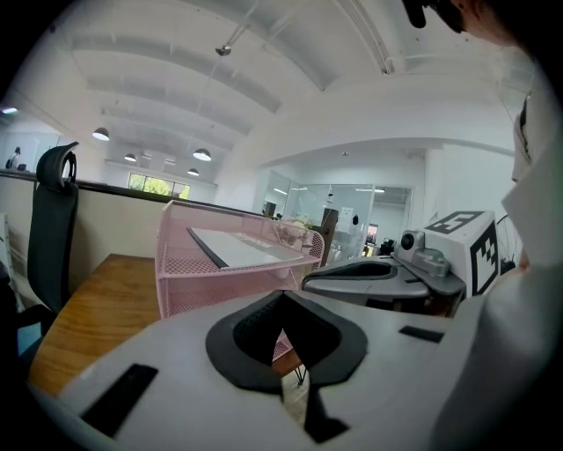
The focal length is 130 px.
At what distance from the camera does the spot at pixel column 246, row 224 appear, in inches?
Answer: 17.4 in
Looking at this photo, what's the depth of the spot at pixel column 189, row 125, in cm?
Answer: 299.2 cm
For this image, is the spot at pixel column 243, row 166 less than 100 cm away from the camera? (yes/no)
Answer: No
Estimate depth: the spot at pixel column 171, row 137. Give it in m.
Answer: 3.302 m
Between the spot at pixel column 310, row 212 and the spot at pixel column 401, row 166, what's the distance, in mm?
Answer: 2718 mm
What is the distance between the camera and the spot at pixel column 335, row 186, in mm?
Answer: 3556 mm
